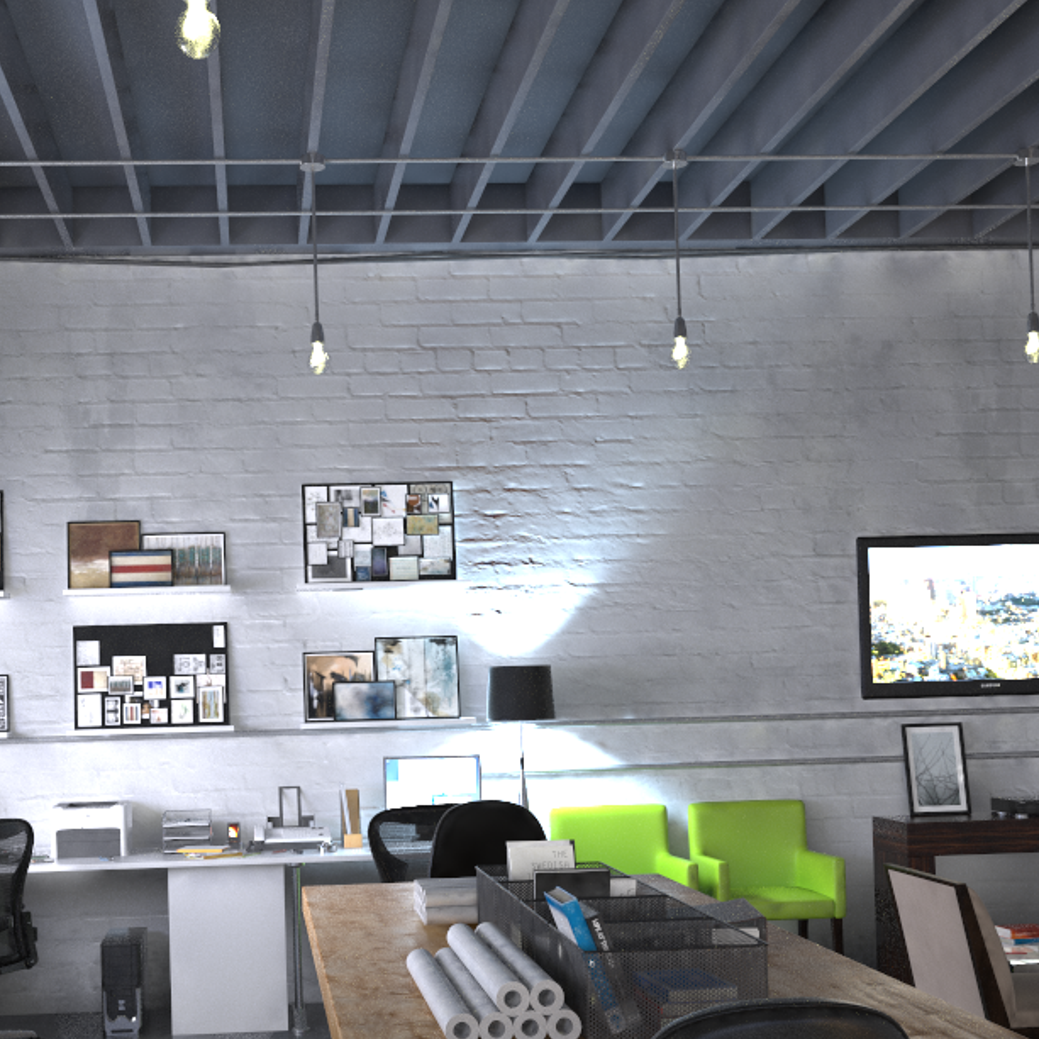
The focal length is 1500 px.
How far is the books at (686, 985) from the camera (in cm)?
264.5
